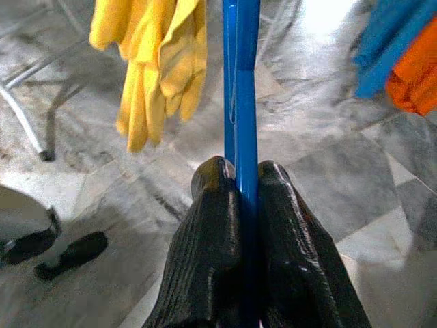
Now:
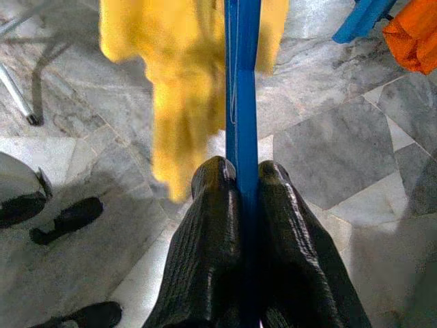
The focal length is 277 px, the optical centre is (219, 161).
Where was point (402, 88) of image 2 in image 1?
[400, 125]
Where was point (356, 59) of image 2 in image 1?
[354, 98]
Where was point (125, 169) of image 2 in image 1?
[132, 204]
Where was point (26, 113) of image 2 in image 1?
[39, 150]
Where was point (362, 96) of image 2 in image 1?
[362, 132]
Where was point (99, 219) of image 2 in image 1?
[103, 255]
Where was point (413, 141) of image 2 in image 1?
[414, 177]
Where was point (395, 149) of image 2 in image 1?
[396, 185]
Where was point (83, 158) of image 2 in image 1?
[91, 193]
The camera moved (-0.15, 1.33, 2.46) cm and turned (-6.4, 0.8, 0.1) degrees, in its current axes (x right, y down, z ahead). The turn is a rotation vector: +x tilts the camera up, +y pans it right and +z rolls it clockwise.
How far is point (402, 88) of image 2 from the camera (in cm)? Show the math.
In image 1: (400, 125)
Lens distortion: small
Without the rotation = (400, 125) rotated by (6.4, -0.8, -0.1) degrees = (398, 93)
Disparity in y = 93 - 88 = 5 px, too small to triangulate
Depth by eye ≈ 99.2 cm
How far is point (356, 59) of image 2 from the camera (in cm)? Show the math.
In image 1: (354, 98)
Lens distortion: small
Without the rotation = (354, 98) rotated by (6.4, -0.8, -0.1) degrees = (353, 65)
Disparity in y = 65 - 59 = 6 px, too small to triangulate
Depth by eye ≈ 102.2 cm
